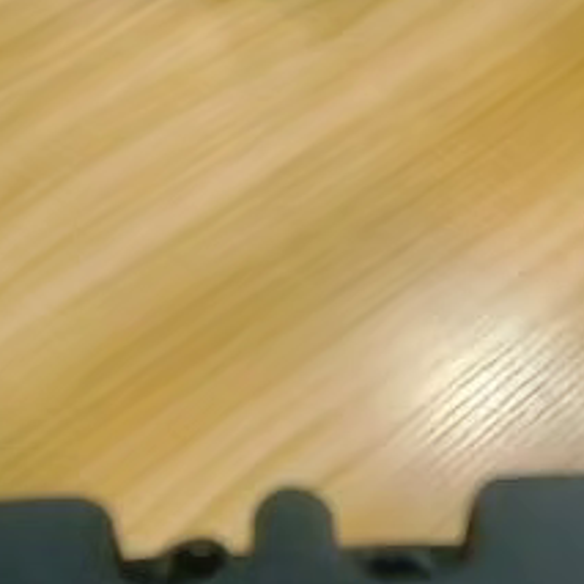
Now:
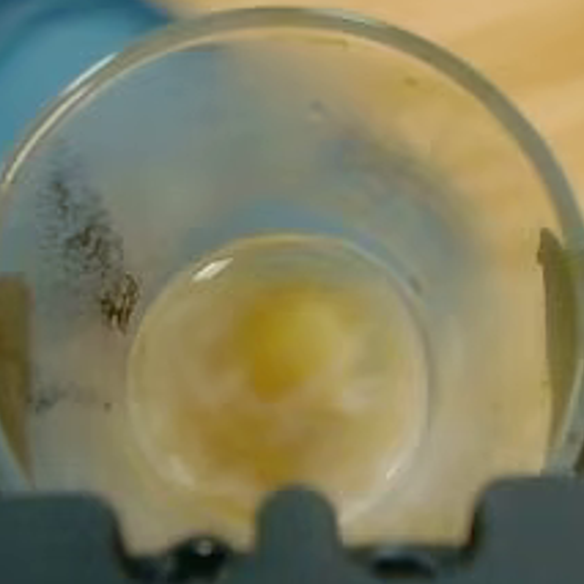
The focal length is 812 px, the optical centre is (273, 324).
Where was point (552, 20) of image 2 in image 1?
out of view
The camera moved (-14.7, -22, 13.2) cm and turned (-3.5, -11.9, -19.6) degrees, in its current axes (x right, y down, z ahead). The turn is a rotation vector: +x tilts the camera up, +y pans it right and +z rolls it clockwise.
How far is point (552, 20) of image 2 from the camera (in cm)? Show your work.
Match in image 1: out of view, so can't triangulate
Estimated depth: about 25.0 cm
